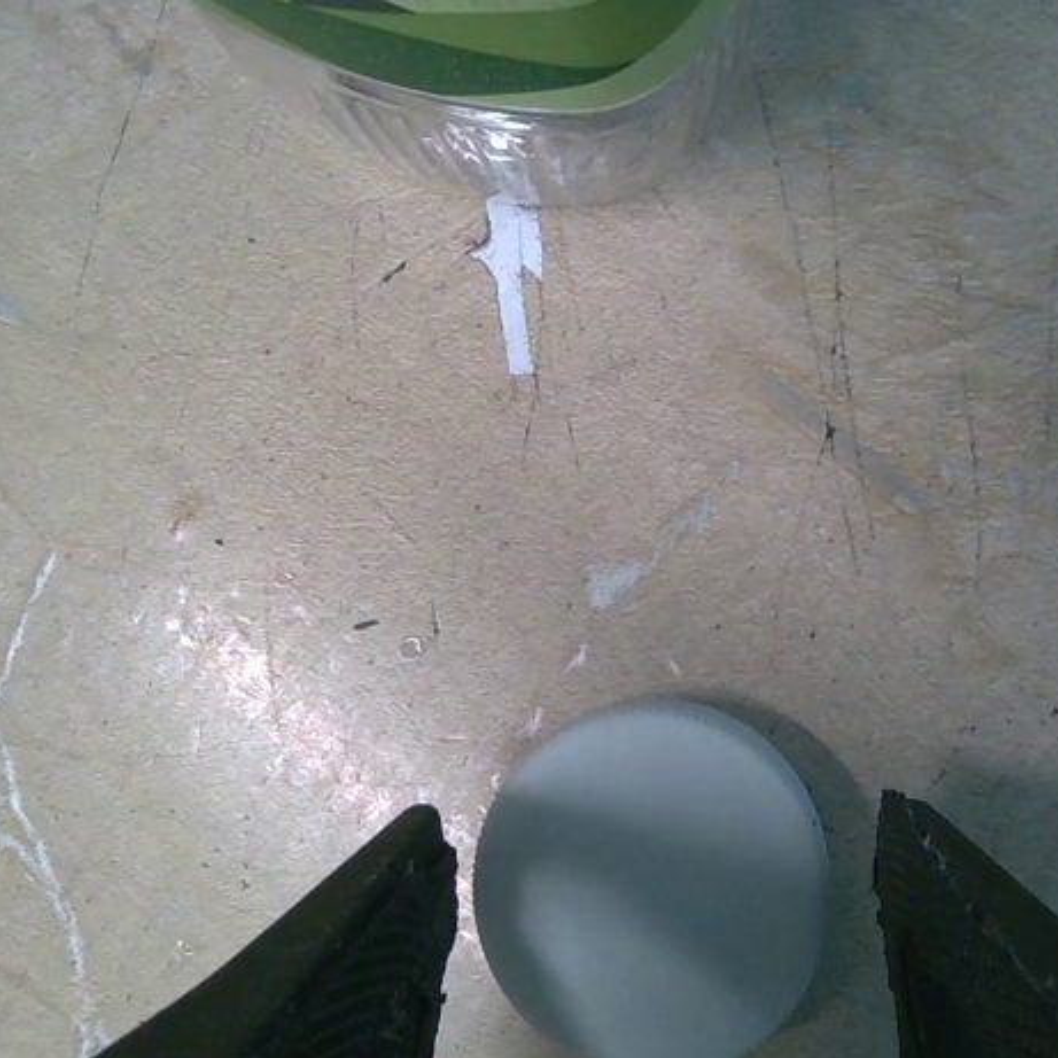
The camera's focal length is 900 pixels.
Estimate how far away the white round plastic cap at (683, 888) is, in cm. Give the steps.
Physical size ≈ 3.5 cm
Endpoints: (473, 888), (827, 888)
Apparent size = 827 − 473 = 354 px
Distance = focal length × physical size / apparent size = 900 × 3.5 / 354 = 8.9 cm
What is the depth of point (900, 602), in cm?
10.7
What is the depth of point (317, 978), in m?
0.062
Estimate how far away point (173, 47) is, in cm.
12.5
